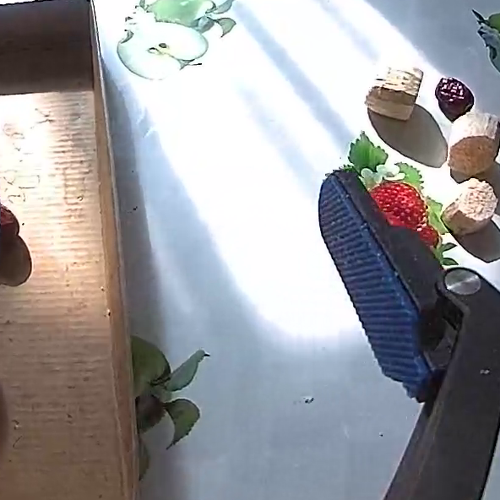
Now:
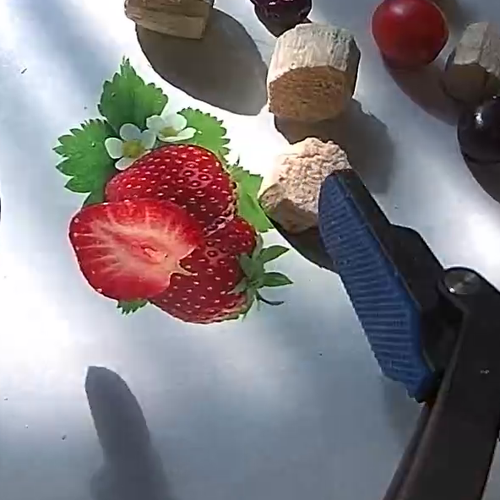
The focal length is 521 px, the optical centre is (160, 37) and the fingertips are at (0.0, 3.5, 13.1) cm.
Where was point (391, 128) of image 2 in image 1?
out of view
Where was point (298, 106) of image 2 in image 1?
[465, 162]
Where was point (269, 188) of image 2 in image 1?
[448, 207]
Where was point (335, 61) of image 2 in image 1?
[489, 133]
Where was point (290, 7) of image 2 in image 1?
[462, 102]
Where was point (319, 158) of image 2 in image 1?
[477, 190]
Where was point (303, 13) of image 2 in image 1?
[469, 107]
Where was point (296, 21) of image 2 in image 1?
[464, 112]
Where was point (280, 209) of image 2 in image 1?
[454, 219]
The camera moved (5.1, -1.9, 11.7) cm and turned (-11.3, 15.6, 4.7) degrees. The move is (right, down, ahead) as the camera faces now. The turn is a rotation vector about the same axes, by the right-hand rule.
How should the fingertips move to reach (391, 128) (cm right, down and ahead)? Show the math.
Match in image 1: out of view, so can't triangulate
Estimated depth ≈ 18.2 cm
Right of the camera ≈ 8.8 cm
Down from the camera ≈ 3.5 cm
From the fingertips = (right, down, depth) - fingertips = (8.8, 3.5, 18.2) - (0.0, 3.5, 13.1) = (8.8, 0.0, 5.1) cm
Between the fingers? no
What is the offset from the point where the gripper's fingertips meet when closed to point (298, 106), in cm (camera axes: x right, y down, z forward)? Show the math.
Match in image 1: (465, 162)
Lens distortion: too large to triangulate
Estimated depth ≈ 17.5 cm
Right of the camera ≈ 4.8 cm
Down from the camera ≈ 2.4 cm
From the fingertips = (right, down, depth) - fingertips = (4.8, 2.4, 17.5) - (0.0, 3.5, 13.1) = (4.8, -1.1, 4.4) cm
Between the fingers? no
